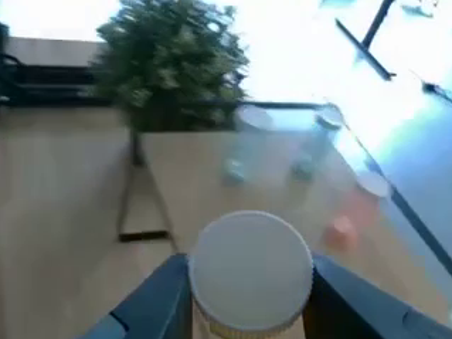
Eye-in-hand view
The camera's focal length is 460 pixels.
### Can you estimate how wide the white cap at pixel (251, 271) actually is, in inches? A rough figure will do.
1 inch wide.

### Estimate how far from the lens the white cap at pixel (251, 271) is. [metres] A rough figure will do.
Maybe 0.09 metres.

